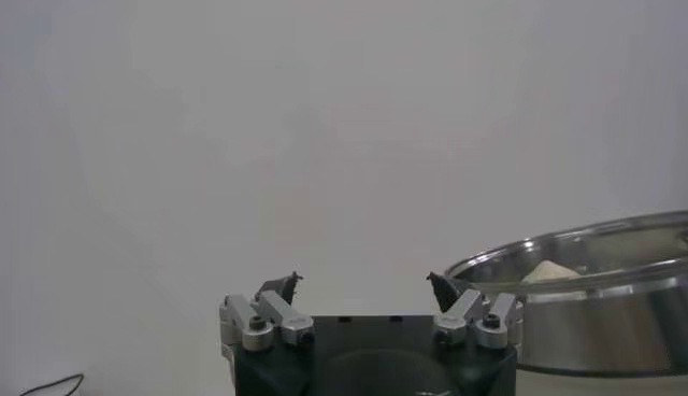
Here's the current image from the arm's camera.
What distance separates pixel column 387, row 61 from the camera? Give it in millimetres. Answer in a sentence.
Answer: Measured from the camera, pixel column 387, row 61 is 643 mm away.
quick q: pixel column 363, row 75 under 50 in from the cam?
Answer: yes
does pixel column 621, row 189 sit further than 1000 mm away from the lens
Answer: no
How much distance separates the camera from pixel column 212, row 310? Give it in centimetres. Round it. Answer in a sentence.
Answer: Relative to the camera, pixel column 212, row 310 sits at a depth of 62 cm.
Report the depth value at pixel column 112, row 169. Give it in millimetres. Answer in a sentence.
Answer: The depth of pixel column 112, row 169 is 609 mm.
